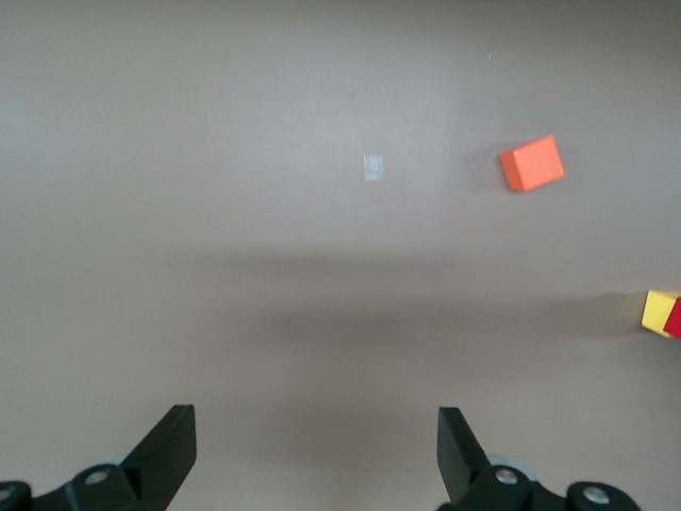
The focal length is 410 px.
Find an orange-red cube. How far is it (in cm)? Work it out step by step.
Location: (530, 165)
Endpoints: (524, 144), (540, 186)
Size in pixels = √((540 − 524)² + (186 − 144)²) = 45 px
Actual size ≈ 5.3 cm
Distance = focal length × actual size ÷ size in pixels = 410 × 5.3 ÷ 45 = 48.3 cm
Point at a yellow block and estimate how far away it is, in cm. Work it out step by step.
Location: (661, 300)
Endpoints: (654, 330), (664, 292)
Size in pixels = √((664 − 654)² + (330 − 292)²) = 39 px
Actual size ≈ 5.2 cm
Distance = focal length × actual size ÷ size in pixels = 410 × 5.2 ÷ 39 = 54.7 cm
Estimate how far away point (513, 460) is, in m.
0.606
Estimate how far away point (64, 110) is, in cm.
52.1
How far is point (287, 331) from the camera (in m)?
0.574
